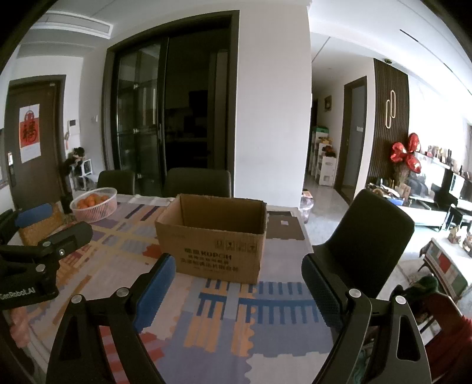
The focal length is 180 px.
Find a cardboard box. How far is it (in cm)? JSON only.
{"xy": [215, 237], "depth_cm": 34.4}
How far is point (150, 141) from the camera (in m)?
1.66
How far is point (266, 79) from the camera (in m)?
1.19
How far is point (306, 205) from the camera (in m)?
2.03
